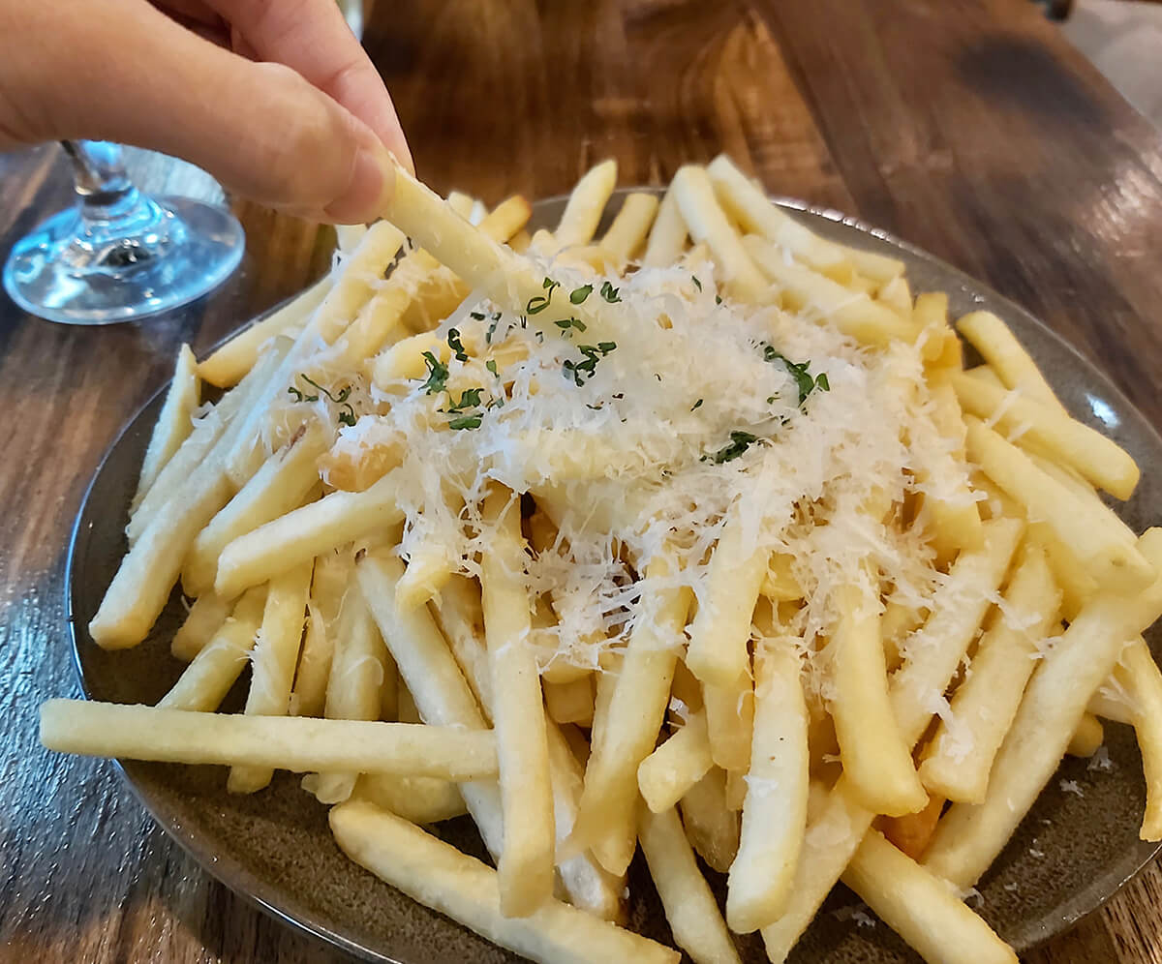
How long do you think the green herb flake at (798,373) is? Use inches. 0.6 in
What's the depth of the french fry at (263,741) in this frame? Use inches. 8.5 in
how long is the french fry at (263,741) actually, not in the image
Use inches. 2.9 in
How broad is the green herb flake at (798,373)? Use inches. 0.2 in
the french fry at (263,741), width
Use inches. 0.3 in
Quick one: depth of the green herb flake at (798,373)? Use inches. 9.7 in
